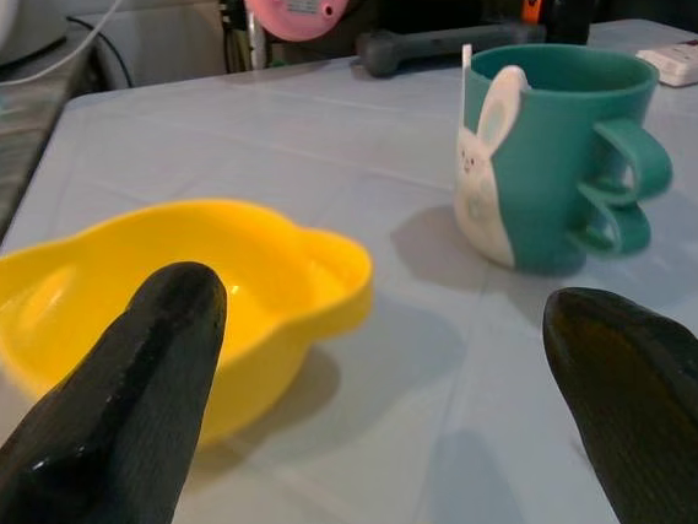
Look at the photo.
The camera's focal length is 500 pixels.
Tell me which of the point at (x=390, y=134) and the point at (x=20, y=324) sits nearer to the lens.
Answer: The point at (x=20, y=324).
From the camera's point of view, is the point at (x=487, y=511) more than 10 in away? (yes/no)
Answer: No.
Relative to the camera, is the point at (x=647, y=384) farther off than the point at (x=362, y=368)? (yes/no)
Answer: No.
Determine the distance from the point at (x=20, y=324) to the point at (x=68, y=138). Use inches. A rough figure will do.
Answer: 13 in.
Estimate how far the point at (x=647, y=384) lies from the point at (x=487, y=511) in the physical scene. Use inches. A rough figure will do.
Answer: 4 in.
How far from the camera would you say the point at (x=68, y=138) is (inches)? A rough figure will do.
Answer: 17 in.
